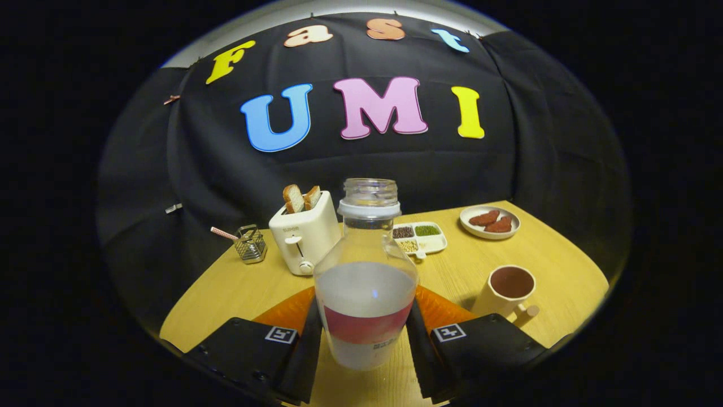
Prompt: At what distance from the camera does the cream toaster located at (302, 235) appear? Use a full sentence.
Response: The cream toaster located at (302, 235) has a depth from the camera of 343 mm.

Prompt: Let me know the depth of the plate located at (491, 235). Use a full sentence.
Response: In camera coordinates, the plate located at (491, 235) has a depth of 409 mm.

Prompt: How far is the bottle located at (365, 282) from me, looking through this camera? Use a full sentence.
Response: Along the camera's viewing axis, the bottle located at (365, 282) is 78 mm out.

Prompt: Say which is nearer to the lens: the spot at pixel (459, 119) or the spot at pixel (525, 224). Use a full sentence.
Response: For the spot at pixel (459, 119) versus the spot at pixel (525, 224), closer to the camera is the spot at pixel (525, 224).

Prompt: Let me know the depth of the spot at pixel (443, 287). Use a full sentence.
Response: From where the picture was taken, the spot at pixel (443, 287) is about 307 mm away.

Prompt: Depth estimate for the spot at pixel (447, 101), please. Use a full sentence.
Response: The estimated depth of the spot at pixel (447, 101) from the camera is 595 mm.

